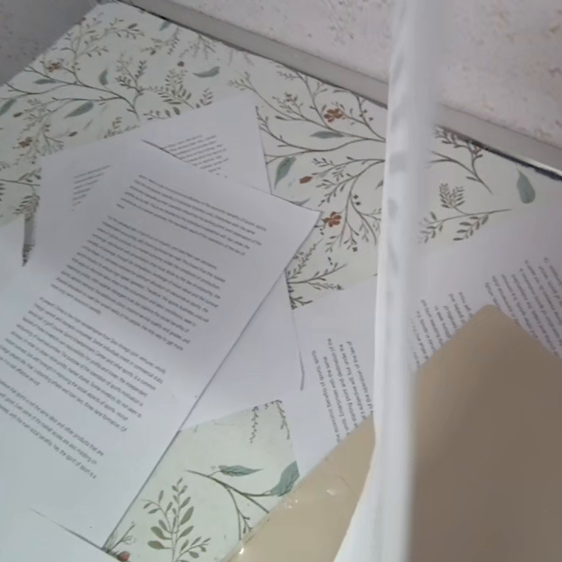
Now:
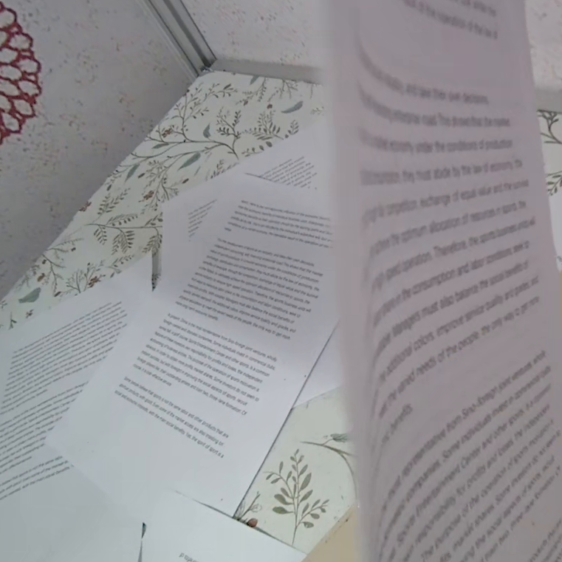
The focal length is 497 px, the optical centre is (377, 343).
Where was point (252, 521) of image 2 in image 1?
[124, 554]
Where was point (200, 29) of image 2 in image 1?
out of view
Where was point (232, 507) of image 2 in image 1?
[101, 537]
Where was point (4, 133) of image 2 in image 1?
out of view
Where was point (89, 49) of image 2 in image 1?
out of view
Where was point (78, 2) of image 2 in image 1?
out of view
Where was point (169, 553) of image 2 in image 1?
out of view
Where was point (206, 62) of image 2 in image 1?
out of view
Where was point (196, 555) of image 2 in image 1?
out of view
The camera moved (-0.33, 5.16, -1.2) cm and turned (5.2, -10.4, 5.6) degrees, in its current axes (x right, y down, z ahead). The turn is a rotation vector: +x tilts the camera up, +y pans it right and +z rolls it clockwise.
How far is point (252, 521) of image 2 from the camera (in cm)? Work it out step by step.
Same point in image 1: (124, 554)
Lens distortion: small, but non-square pixels can throw off triangulation
Estimated depth: about 32.5 cm
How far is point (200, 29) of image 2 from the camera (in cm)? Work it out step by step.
Same point in image 1: out of view, so can't triangulate
Estimated depth: about 69.5 cm
